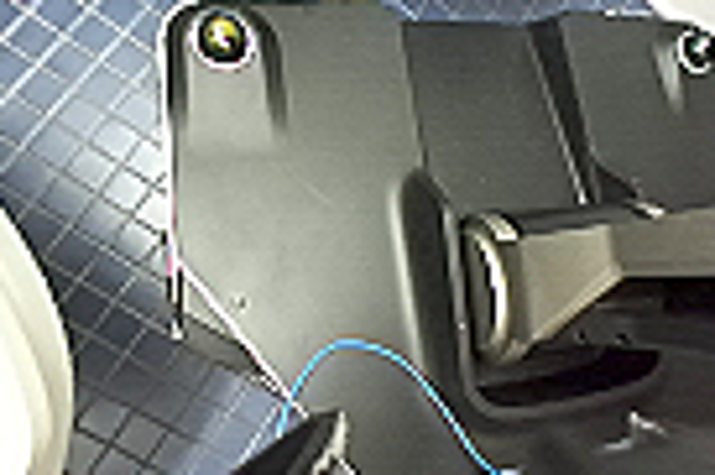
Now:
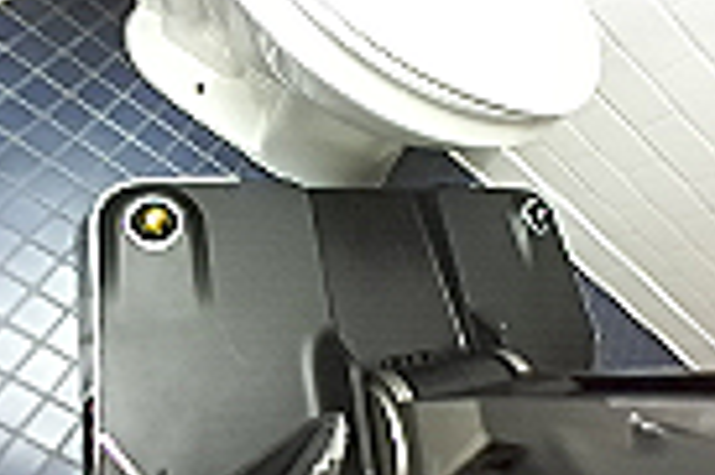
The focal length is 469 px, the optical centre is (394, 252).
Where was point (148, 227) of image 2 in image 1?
[217, 44]
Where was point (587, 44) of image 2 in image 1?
out of view
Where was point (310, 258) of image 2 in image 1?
[399, 88]
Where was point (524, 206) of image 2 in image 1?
[678, 40]
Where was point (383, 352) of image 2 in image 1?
[484, 206]
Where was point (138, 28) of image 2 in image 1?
out of view
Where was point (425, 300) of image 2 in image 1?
[538, 149]
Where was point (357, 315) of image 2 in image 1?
[454, 163]
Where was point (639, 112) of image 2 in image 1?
out of view
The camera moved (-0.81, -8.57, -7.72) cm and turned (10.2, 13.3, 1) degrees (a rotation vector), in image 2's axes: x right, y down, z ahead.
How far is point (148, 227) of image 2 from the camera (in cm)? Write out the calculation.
Match in image 1: (217, 44)
Lens distortion: small
Without the rotation = (217, 44) rotated by (-10.2, -13.3, -1) degrees = (91, 123)
Shift in y = 123 - 227 = -104 px
Pixels from centre = 123 - 252 = -129 px
Depth = (focal length * move down - pixels from centre * move ahead) / shift = (469 * (-8.57) - (-129) * (-7.72)) / (-104) = (-4019.33 - 995.88) / (-104) = -5015.21 / (-104) = 48.2 cm
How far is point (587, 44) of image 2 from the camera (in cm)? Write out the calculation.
Match in image 1: out of view, so can't triangulate
Depth by eye ~ 59.7 cm
